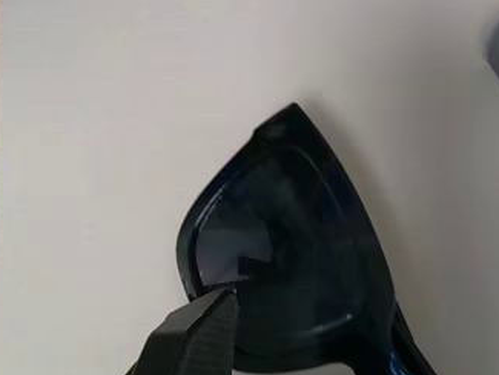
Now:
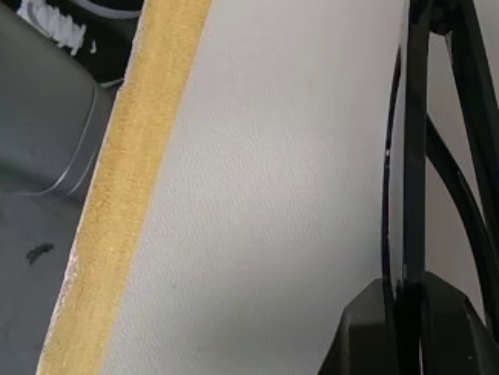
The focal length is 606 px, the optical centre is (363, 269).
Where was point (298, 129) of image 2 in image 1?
[108, 238]
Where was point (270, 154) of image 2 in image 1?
[89, 269]
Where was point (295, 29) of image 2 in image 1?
[80, 155]
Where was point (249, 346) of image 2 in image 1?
out of view
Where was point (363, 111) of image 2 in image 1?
[160, 199]
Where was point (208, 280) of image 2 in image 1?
out of view
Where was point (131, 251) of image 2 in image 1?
out of view
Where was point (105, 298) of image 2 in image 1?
out of view
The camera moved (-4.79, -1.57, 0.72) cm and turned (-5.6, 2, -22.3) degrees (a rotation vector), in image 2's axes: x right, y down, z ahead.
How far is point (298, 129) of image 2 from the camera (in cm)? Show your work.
Match in image 1: (108, 238)
Lens distortion: small
Without the rotation = (108, 238) rotated by (5.6, -2, 22.3) degrees = (122, 76)
Shift in x = 122 - 298 = -176 px
Pixels from centre = 122 - 363 = -241 px
Depth = (focal length * move right - pixels from centre * move ahead) / shift = (606 * (-4.79) - (-241) * 0.72) / (-176) = (-2902.74 - (-173.52)) / (-176) = -2729.22 / (-176) = 15.5 cm
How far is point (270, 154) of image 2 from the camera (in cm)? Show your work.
Match in image 1: (89, 269)
Lens distortion: small
Without the rotation = (89, 269) rotated by (5.6, -2, 22.3) degrees = (93, 99)
Shift in x = 93 - 270 = -177 px
Pixels from centre = 93 - 363 = -270 px
Depth = (focal length * move right - pixels from centre * move ahead) / shift = (606 * (-4.79) - (-270) * 0.72) / (-177) = (-2902.74 - (-194.4)) / (-177) = -2708.34 / (-177) = 15.3 cm
